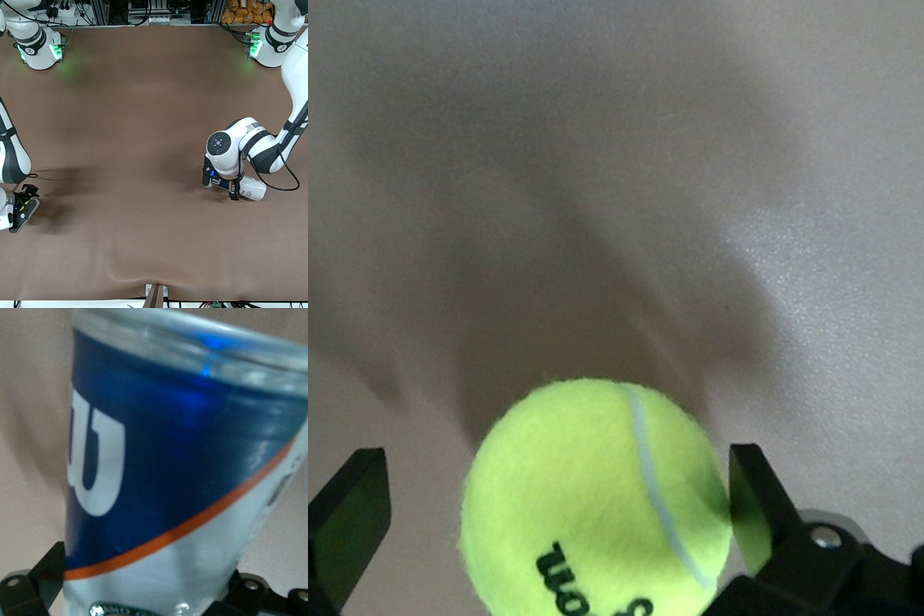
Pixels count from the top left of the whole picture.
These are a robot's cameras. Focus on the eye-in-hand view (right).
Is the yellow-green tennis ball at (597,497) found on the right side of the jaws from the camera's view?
Yep

